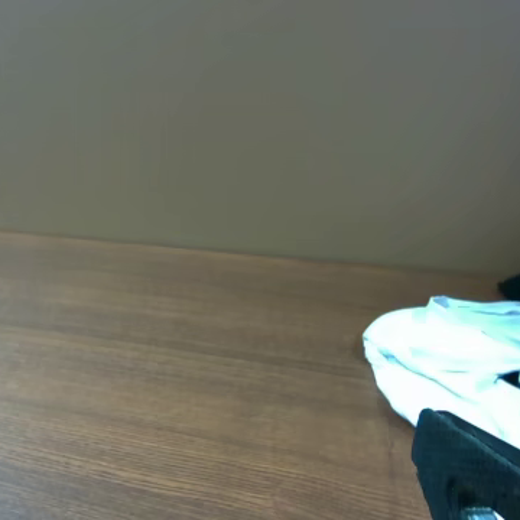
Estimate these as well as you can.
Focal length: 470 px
Report fingertip-to-cloth @ (449, 348) range.
Answer:
I'd put it at 15.8 in.
